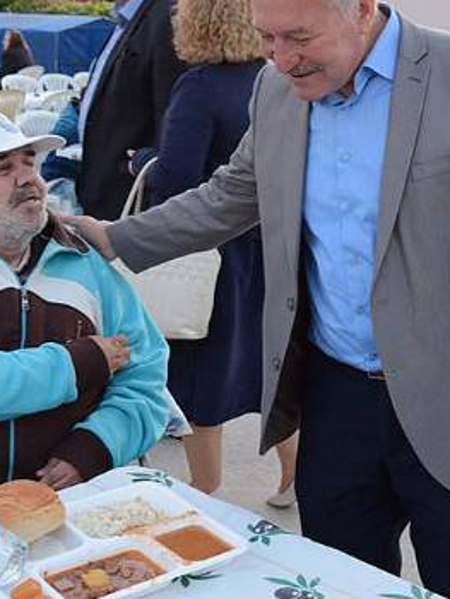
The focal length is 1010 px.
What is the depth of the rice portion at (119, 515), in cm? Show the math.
Edge pixels: (76, 528), (161, 510)
Physical size ≈ 13.8 cm
Apparent size = sqrt((161 - 76)^2 + (528 - 510)^2) = 87 px
Depth = focal length * physical size / apparent size = 1010 * 13.8 / 87 = 160.2 cm
